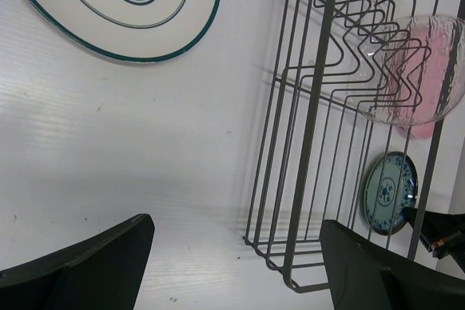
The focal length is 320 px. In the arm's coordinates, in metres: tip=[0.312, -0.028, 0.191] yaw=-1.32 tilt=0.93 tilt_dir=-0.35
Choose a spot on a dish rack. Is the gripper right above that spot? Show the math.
Dish rack: pixel (319, 147)
Spot straight below the gripper: (125, 181)
Error right in the image ≈ 0.267 m
Error up in the image ≈ 0.027 m
Image right, in the arm's axes = (cos(yaw), sin(yaw)) = (cos(-1.32), sin(-1.32)) = (0.248, -0.969)
Image up, in the arm's axes = (-sin(yaw), cos(yaw)) = (0.969, 0.248)
Move = error right × image right + error up × image up = 0.267 × (0.248, -0.969) + 0.027 × (0.969, 0.248) = (0.092, -0.252) m
New position = tip + move = (0.312, -0.028) + (0.092, -0.252) = (0.404, -0.280) m
Length of the move = √(0.092² + (-0.252)²) = 0.268 m
Lined up (within 0.02 m)? 0.268 ≥ 0.02, so no
